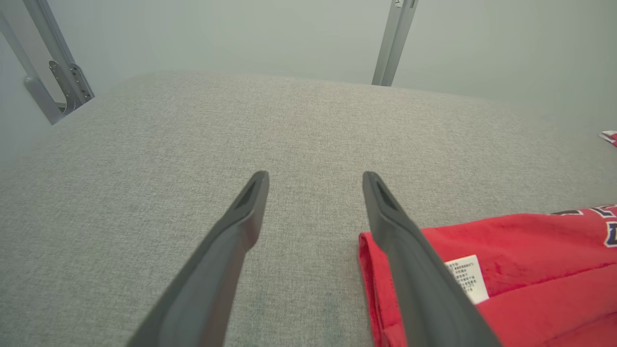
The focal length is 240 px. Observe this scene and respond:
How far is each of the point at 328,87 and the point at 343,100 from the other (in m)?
0.05

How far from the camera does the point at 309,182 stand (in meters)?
0.22

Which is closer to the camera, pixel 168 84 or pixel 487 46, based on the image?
pixel 168 84

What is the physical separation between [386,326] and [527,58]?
93.9 centimetres

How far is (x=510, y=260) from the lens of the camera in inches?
6.47

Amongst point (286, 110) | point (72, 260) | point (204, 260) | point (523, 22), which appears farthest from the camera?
point (523, 22)

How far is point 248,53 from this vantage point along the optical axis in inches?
26.94

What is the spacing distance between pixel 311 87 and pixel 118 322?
347 millimetres

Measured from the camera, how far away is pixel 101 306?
142mm

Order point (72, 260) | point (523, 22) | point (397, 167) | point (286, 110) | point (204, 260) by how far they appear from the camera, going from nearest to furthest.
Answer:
point (204, 260) < point (72, 260) < point (397, 167) < point (286, 110) < point (523, 22)

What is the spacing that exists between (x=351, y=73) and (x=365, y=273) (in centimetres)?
68.5

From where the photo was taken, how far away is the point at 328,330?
0.14 meters

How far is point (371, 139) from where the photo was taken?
274 mm

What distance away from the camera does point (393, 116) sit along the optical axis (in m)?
0.32

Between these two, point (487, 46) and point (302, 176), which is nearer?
point (302, 176)

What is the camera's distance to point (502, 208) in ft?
0.70

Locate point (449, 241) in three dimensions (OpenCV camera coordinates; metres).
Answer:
(0.110, 0.057, 0.181)

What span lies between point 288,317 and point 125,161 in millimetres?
208

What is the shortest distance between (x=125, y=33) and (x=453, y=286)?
884 millimetres

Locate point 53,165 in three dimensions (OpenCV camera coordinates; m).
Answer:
(-0.247, -0.003, 0.217)

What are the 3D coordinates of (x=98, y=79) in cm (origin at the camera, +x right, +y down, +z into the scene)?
(-65.5, -27.9, 71.0)

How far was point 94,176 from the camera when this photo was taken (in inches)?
8.23

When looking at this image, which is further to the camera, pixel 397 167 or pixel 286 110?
pixel 286 110
